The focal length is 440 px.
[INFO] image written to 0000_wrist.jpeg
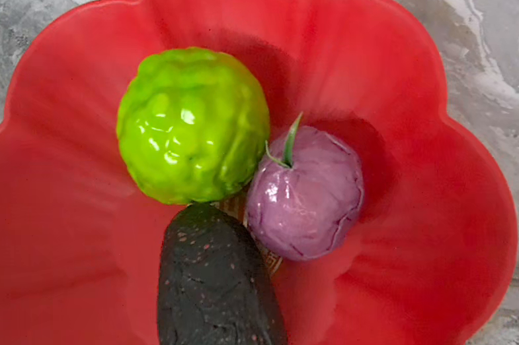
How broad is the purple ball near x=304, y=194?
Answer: ~48 mm
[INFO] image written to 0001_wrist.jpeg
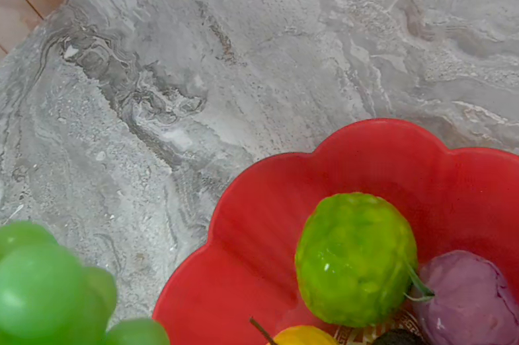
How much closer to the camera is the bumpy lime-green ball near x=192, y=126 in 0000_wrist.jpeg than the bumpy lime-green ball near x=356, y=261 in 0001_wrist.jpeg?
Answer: 45 mm
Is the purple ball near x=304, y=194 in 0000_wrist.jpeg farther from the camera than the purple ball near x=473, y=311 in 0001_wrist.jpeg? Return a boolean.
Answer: False
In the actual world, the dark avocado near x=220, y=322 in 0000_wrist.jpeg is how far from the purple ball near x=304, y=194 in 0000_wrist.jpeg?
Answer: ~59 mm
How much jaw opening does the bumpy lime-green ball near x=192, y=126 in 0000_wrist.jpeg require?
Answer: ~66 mm
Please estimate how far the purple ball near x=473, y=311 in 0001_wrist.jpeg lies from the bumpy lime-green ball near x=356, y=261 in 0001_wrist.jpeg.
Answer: ~60 mm
